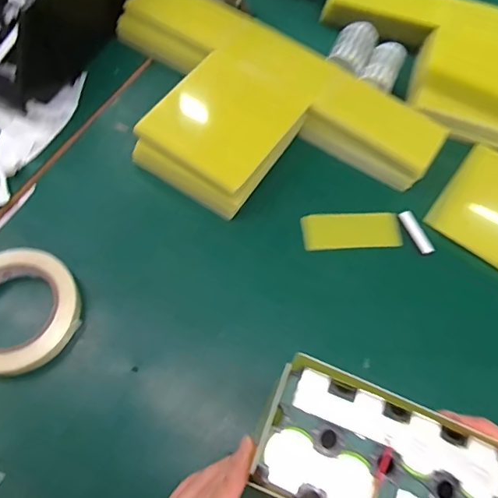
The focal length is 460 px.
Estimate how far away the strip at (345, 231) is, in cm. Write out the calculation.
Endpoints: (302, 233), (400, 228)
Actual span ≈ 10.9 cm
Apparent span = sqrt((400 - 302)^2 + (233 - 228)^2) = 98 px
Depth = focal length * actual span / apparent span = 460 * 10.9 / 98 = 51.2 cm
